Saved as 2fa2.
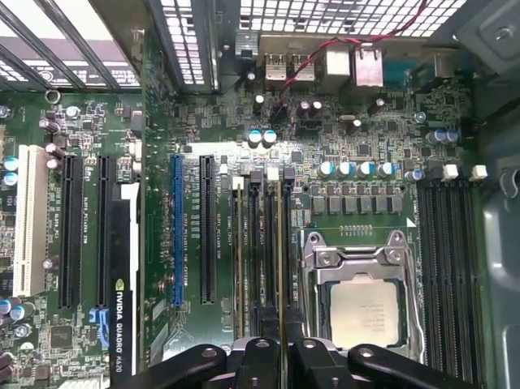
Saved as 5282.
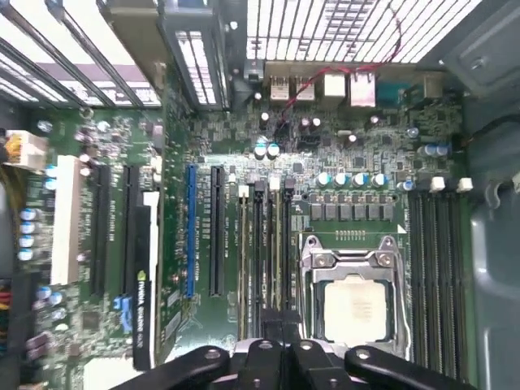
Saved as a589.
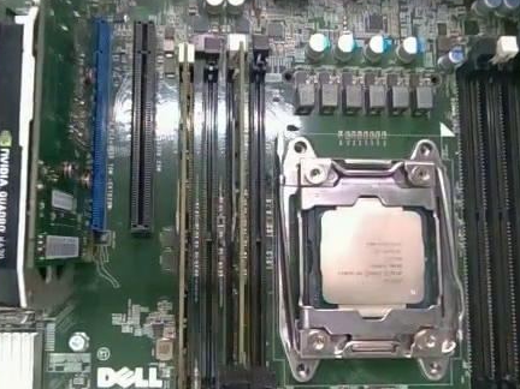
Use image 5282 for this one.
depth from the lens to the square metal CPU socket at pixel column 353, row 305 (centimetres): 22
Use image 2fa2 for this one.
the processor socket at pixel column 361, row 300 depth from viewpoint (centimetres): 20
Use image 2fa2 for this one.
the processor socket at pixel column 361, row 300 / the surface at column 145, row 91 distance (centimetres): 17
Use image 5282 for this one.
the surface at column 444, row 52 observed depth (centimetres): 19
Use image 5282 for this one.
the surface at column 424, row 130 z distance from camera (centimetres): 24
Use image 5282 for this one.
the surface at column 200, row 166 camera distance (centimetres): 23
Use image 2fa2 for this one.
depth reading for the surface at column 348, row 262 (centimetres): 20
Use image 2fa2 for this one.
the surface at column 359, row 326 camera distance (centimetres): 20
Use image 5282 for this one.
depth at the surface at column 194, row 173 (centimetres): 23
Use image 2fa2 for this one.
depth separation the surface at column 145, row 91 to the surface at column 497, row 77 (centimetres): 6
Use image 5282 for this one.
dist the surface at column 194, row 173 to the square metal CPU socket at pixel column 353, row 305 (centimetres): 14
